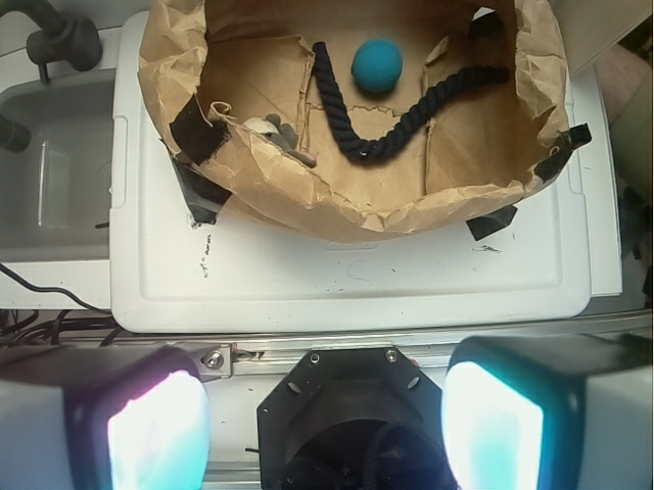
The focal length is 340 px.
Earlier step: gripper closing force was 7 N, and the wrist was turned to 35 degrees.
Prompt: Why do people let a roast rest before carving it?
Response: Resting helps the meat hold on to its juices when it is sliced.

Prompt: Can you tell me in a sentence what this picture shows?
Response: A robot's gripper hangs over a white plastic surface, with an open brown paper bag holding a few items just beyond it.

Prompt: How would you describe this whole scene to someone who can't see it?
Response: An open, crinkled brown paper container with black tape on it sits on a white plastic surface, with a few objects inside. A grey basin with a dark faucet is off to the left. Dark gripper parts with brightly glowing pads fill the bottom of the view.

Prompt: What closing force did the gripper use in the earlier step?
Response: 7 N

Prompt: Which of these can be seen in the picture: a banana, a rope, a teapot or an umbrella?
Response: Rope

Prompt: Find the distance between point (24, 103) and the camera. Tell me briefly.
Response: The depth of point (24, 103) is 33.1 cm.

Prompt: Next: the white lid at pixel (347, 277) or point (240, 163), which is closer to the camera? Answer in a sentence.
Response: The nearer to the camera, of the white lid at pixel (347, 277) and point (240, 163), is point (240, 163).

Prompt: What's the depth to point (532, 290)? Tell me briefly.
Response: Point (532, 290) has a depth from the camera of 27.5 cm.

Prompt: Distance, point (24, 103) to the white lid at pixel (347, 277)? Answer in a sentence.
Response: A straight line from point (24, 103) to the white lid at pixel (347, 277) would be 38.8 cm long.

